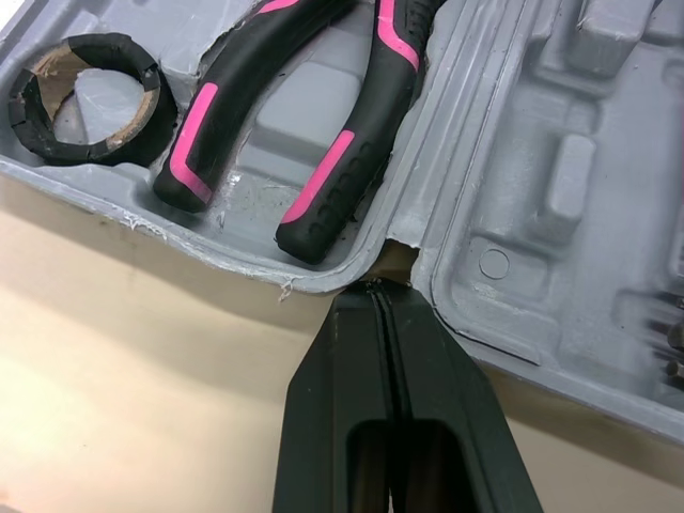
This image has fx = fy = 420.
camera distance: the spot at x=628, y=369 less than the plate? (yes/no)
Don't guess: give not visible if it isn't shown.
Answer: not visible
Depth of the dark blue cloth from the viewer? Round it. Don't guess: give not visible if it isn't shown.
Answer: not visible
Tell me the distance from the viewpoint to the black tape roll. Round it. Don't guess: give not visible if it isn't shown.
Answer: 12 centimeters
